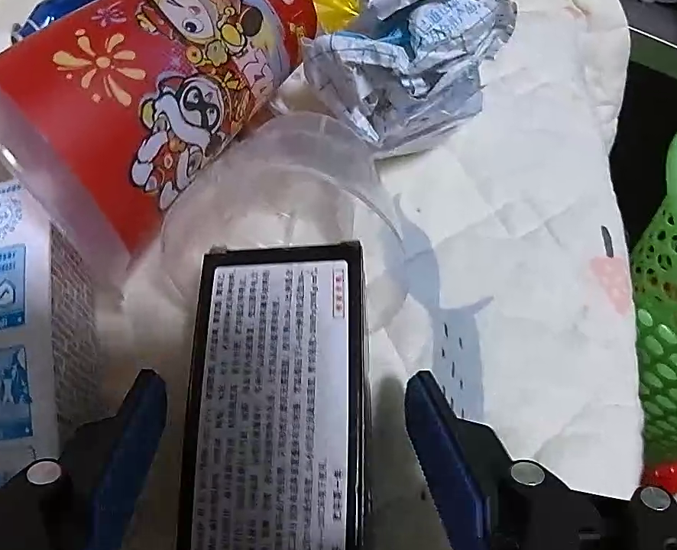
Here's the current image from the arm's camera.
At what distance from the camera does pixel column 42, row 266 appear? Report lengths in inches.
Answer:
Looks like 3.9 inches.
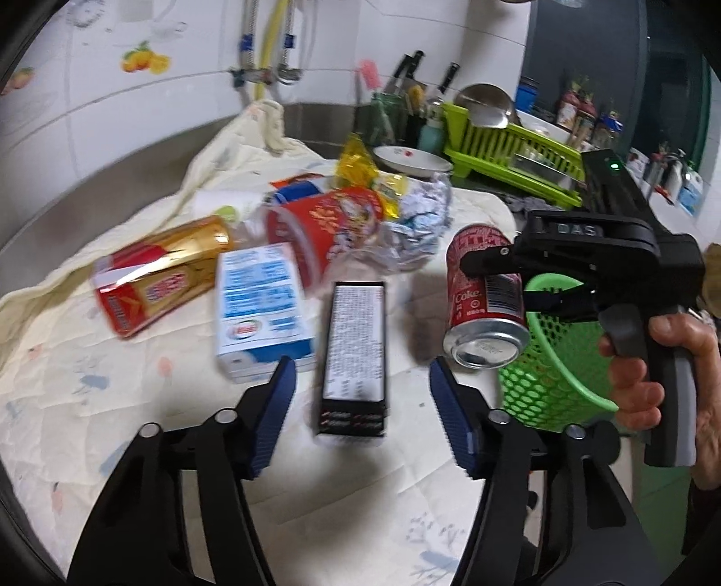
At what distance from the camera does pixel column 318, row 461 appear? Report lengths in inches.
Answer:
Looks like 5.9 inches.
